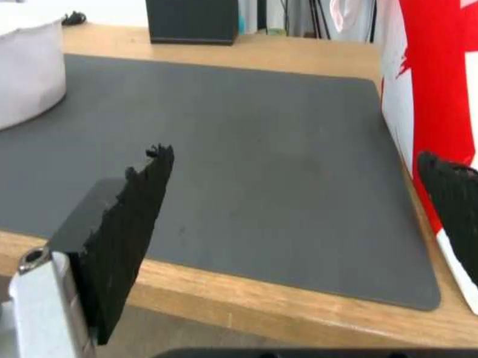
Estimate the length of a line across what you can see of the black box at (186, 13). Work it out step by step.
Physical span ≈ 21.2 cm
Edge pixels: (147, 13), (238, 14)
Span in the image = √((238 − 147)² + (14 − 13)²) = 91 px
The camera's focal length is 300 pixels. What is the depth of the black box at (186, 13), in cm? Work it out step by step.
Depth = focal length × physical span / span in the image = 300 × 21.2 / 91 = 69.9 cm
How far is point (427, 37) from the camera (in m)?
0.208
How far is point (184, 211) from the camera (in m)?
0.286
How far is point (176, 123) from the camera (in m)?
0.409
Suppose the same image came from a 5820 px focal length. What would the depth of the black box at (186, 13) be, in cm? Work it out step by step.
Depth = focal length × physical span / span in the image = 5820 × 21.2 / 91 = 1355.9 cm
